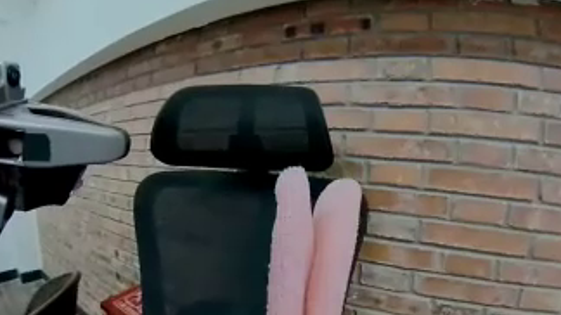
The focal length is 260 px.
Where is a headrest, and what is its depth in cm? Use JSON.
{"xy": [219, 127], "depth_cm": 51.4}
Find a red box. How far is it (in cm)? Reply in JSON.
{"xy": [122, 312], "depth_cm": 71.3}
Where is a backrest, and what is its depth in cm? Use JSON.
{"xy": [203, 222], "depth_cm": 57.2}
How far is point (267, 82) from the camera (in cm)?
69.2
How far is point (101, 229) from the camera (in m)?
1.041
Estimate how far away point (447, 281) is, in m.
0.555
